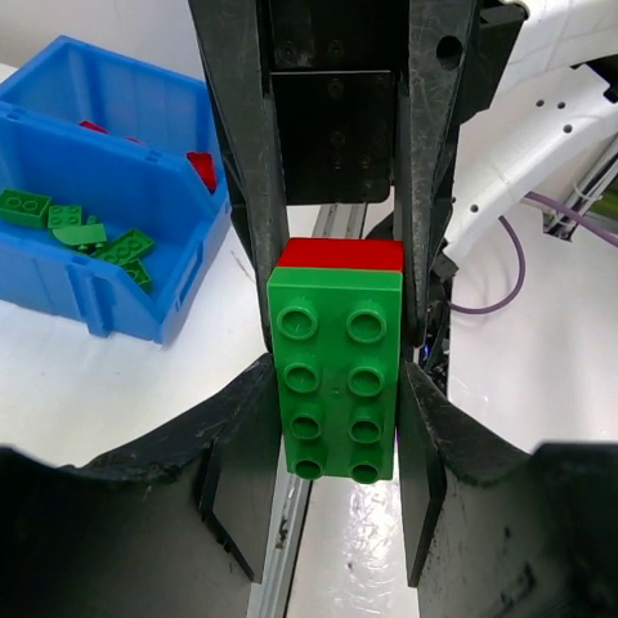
Query: In a photo editor, should I drag the joined green-red-green lego at (335, 316) right or left to bring it horizontally closer to the chunkier green square brick at (22, 209)?
Result: left
Query: Would tapping the chunkier green square brick at (22, 209) from the left move it closer to the middle of the image?
Result: yes
Query: If this photo were printed and then turned round through a full circle, which side would the blue bin at (17, 140) be on, right or left?
Result: left
